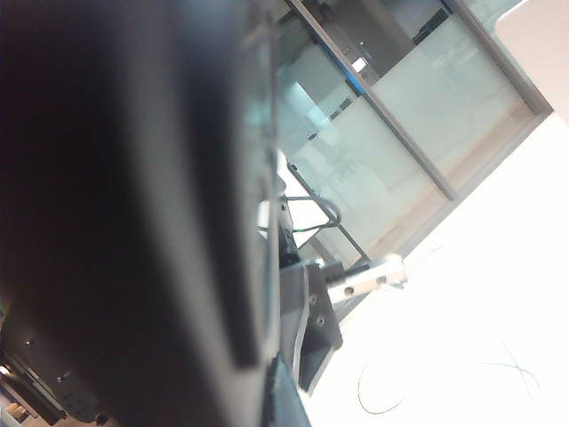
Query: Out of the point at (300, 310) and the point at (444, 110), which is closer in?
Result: The point at (300, 310).
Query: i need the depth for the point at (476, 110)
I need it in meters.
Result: 2.95 m.
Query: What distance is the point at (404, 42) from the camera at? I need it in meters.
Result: 2.86 m.
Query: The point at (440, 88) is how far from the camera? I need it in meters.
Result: 2.91 m.
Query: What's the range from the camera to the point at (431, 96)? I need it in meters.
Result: 2.90 m.
